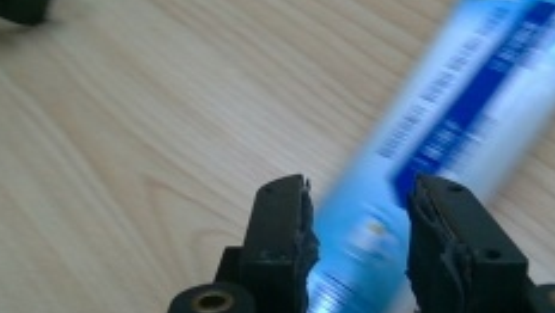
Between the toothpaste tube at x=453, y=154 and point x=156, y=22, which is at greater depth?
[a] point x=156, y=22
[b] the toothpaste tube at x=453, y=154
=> [a]
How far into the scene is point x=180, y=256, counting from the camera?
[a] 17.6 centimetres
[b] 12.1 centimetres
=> [a]
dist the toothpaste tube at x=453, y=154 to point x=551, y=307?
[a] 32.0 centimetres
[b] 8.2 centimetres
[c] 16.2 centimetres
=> [b]
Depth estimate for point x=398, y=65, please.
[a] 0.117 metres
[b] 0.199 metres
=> [b]
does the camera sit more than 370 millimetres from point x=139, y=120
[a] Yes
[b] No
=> [b]
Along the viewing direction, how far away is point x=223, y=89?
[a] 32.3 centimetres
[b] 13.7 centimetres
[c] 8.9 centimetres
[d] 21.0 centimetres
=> [d]
